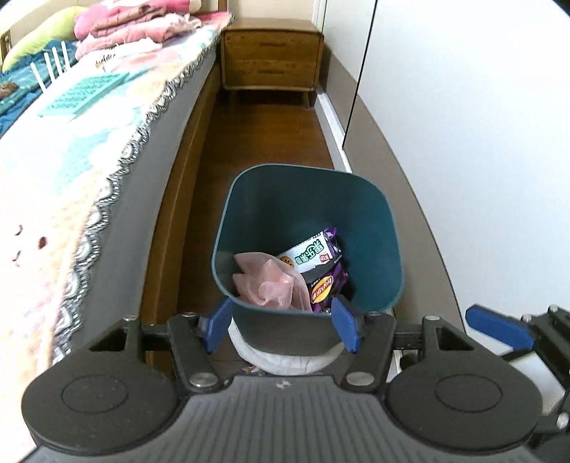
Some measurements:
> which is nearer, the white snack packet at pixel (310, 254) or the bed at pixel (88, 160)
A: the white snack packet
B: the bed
B
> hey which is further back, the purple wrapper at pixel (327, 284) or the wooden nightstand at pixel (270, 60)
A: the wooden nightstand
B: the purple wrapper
A
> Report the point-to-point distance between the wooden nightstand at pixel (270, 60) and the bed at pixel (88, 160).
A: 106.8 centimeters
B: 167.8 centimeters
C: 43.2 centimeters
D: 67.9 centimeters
A
